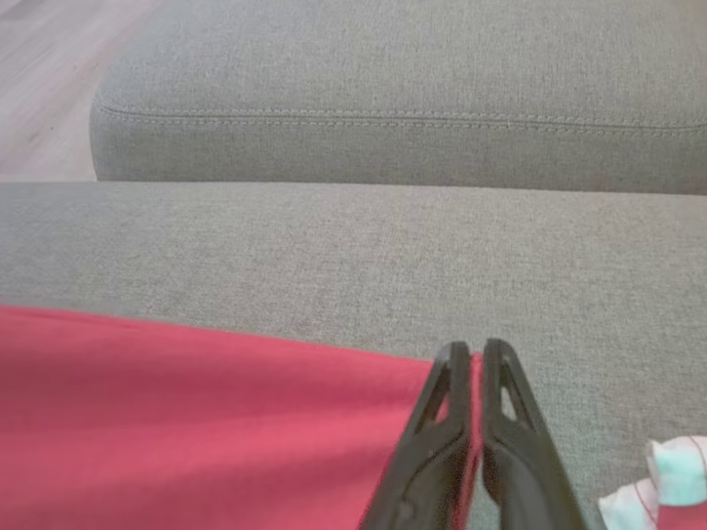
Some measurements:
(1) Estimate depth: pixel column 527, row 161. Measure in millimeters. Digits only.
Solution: 349
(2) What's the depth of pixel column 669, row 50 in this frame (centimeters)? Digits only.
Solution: 34.9
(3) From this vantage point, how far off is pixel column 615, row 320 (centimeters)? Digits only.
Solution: 17.9
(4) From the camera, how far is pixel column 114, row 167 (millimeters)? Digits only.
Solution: 452
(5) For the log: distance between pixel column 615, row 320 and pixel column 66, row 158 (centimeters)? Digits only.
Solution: 108.3
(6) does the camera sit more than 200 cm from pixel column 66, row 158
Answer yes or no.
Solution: no
